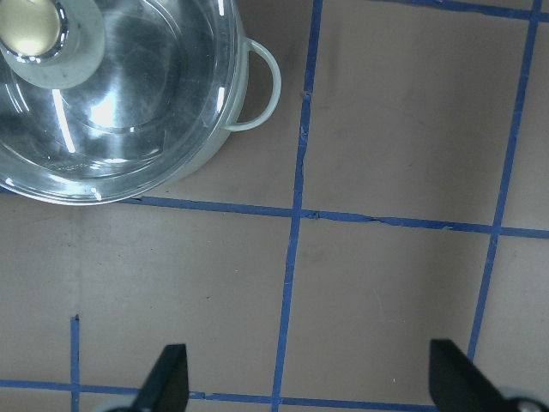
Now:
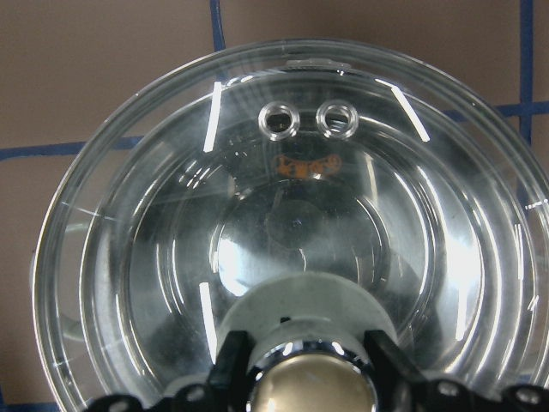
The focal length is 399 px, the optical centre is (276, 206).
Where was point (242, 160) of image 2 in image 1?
out of view
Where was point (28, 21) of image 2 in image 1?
out of view
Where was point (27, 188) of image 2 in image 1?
out of view
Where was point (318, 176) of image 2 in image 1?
out of view
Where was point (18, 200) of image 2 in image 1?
out of view
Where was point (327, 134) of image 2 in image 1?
out of view
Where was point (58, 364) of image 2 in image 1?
out of view
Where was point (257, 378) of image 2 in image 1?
moved
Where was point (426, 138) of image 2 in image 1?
out of view
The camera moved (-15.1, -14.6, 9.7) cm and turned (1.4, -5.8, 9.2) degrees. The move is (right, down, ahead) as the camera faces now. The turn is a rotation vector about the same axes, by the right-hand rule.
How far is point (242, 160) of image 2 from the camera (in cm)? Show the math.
Match in image 1: out of view, so can't triangulate
Depth by eye ≈ 22.3 cm
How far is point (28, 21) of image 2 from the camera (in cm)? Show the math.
Match in image 1: out of view, so can't triangulate
Depth by eye ≈ 32.2 cm
